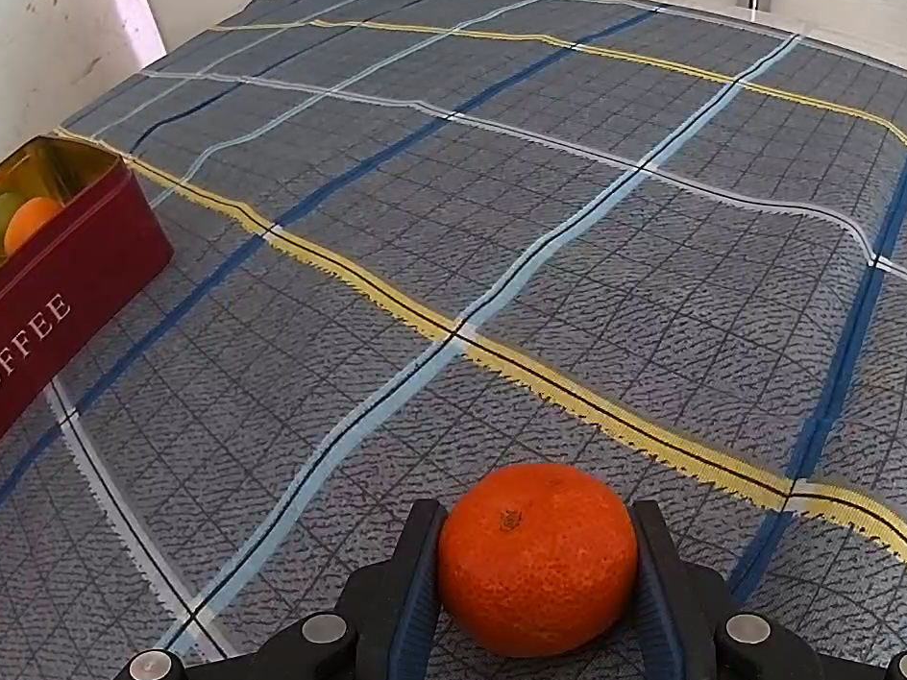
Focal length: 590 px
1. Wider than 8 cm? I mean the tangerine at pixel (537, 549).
no
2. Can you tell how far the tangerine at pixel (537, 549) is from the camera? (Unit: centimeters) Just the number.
9.7
